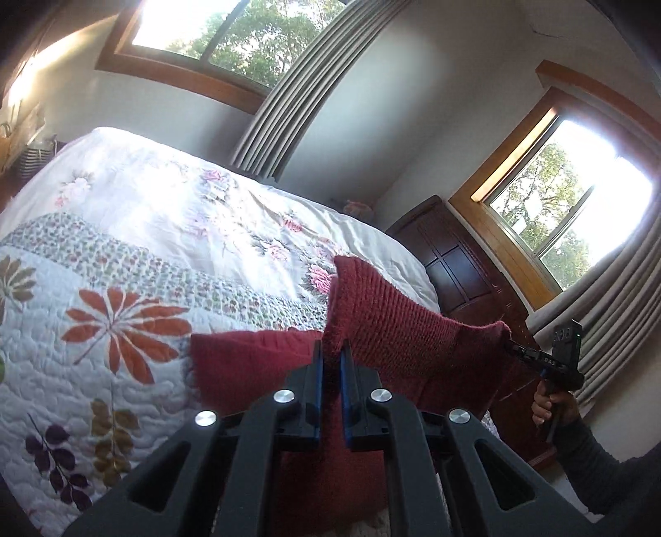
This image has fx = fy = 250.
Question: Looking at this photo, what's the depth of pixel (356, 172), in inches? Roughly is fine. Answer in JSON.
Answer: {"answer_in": 75}

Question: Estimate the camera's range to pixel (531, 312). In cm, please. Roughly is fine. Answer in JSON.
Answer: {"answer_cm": 101}

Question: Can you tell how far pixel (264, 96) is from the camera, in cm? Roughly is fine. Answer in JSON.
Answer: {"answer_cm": 133}

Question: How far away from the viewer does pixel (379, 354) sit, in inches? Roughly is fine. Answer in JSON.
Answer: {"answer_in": 6}

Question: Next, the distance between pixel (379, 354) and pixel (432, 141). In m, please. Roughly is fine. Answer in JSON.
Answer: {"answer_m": 2.21}

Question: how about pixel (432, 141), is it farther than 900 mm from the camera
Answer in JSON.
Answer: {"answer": true}

